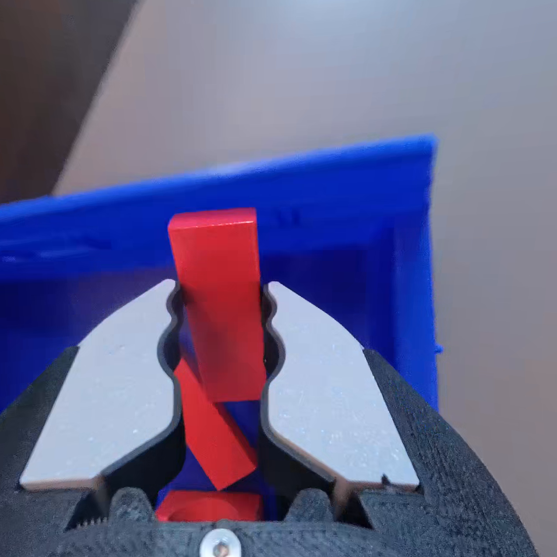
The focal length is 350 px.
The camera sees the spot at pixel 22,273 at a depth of 0.205 m.
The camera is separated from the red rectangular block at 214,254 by 0.121 m.
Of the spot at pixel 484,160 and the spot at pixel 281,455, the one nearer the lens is the spot at pixel 281,455.
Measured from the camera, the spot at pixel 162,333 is 0.094 m away.
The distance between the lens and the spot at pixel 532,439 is 0.202 m.
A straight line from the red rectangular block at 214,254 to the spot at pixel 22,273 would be 0.166 m long.
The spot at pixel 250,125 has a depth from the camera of 0.218 m.
